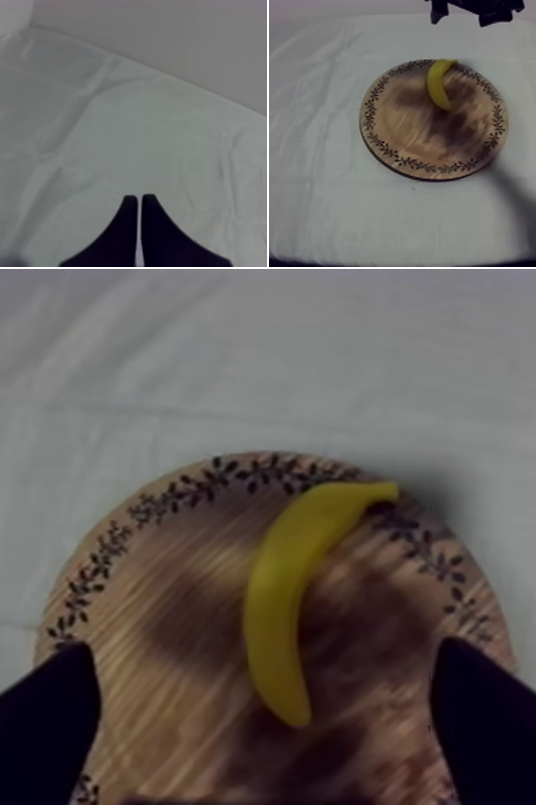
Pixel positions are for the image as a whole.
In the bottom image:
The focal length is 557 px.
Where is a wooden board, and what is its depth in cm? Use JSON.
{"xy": [156, 640], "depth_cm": 33.8}
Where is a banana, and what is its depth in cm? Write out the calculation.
Position in the image: (293, 596)
Endpoints: (261, 694), (343, 482)
Size in pixels = √((343 − 261)² + (694 − 482)²) = 227 px
True size ≈ 12.8 cm
Depth = focal length × true size / size in pixels = 557 × 12.8 / 227 = 31.4 cm
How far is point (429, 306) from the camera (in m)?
0.349
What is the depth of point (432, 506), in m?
0.331
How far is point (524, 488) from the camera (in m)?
0.326
